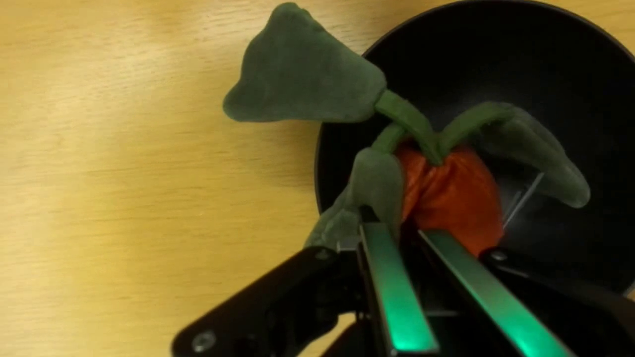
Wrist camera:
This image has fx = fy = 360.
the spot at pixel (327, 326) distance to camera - 12.0 centimetres
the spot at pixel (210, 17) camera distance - 25.7 centimetres
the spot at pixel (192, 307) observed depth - 25.7 centimetres
